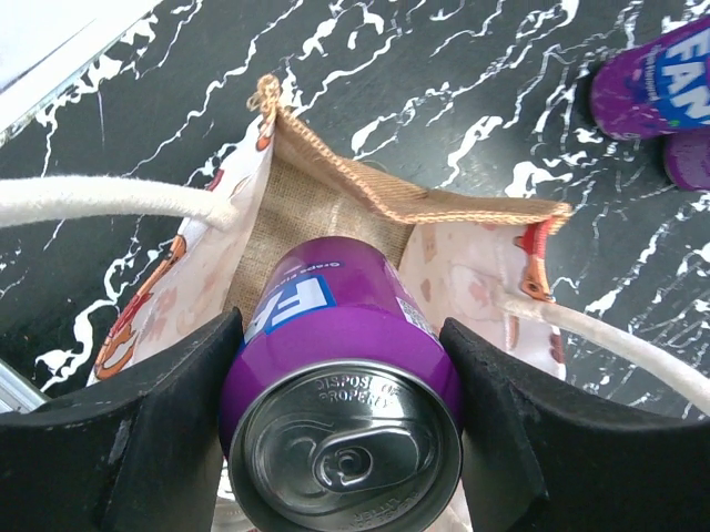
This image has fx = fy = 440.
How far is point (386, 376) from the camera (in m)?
0.092
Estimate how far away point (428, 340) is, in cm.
10.4
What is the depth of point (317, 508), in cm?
9.5
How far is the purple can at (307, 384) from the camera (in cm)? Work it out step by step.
Actual size ~ 4.6 cm
Endpoints: (225, 384), (459, 384)
Apparent size = 459 - 225 = 234 px
Depth = focal length * actual size / apparent size = 440 * 4.6 / 234 = 8.6 cm
